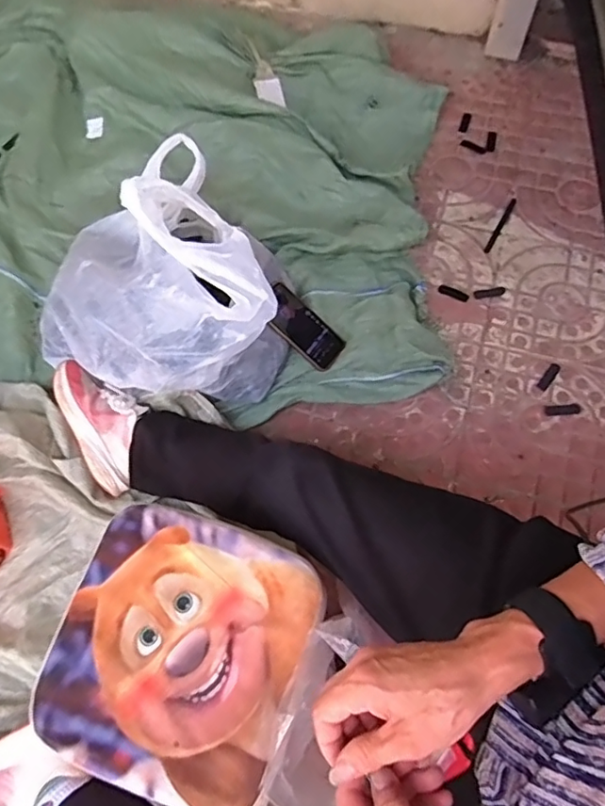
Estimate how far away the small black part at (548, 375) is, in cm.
93.4
